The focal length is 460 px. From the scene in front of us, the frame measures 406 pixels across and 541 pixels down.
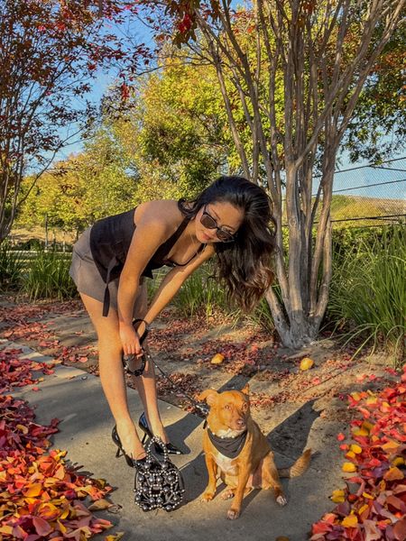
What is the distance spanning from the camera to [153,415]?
2.68 meters

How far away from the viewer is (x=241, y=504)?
7.20 feet

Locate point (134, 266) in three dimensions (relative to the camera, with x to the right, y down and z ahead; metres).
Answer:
(-0.32, -0.02, 2.18)

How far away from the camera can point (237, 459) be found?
2.10 metres

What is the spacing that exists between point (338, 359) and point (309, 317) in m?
0.61

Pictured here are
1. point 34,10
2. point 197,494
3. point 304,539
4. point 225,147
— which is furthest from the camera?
point 225,147

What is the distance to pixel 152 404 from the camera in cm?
270

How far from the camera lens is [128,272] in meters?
2.20

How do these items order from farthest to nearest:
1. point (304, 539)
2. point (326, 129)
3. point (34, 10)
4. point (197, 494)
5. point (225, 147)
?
point (225, 147), point (34, 10), point (326, 129), point (197, 494), point (304, 539)

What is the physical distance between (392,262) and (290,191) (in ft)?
3.67

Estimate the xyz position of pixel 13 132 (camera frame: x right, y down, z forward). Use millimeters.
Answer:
(-3644, -2658, 8906)

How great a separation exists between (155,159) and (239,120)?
664 cm

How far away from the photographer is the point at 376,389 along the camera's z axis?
3.28 metres

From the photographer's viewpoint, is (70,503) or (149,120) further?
(149,120)

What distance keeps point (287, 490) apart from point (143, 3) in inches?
193

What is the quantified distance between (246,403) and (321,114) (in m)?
2.86

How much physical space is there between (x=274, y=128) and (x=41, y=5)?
6098 millimetres

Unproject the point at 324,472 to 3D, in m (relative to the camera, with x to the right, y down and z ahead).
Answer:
(0.66, 1.09, 2.52)

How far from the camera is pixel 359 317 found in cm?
426

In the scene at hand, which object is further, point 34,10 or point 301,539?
point 34,10

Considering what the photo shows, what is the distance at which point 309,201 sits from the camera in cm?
450

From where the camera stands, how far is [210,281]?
6.22 metres

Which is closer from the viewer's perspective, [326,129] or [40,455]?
[40,455]
